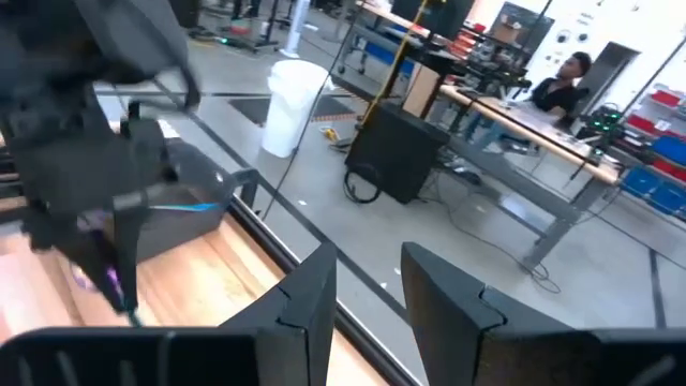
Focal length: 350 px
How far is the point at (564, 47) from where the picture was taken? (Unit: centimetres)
Roughly 416.8 centimetres.
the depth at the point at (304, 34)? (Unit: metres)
Roughly 5.361 metres.
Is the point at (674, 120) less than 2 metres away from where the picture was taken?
No.
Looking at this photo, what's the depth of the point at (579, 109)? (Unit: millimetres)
Roughly 2726 millimetres.
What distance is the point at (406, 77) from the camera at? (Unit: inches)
Roughly 153.6 inches.
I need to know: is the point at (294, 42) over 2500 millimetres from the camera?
Yes.
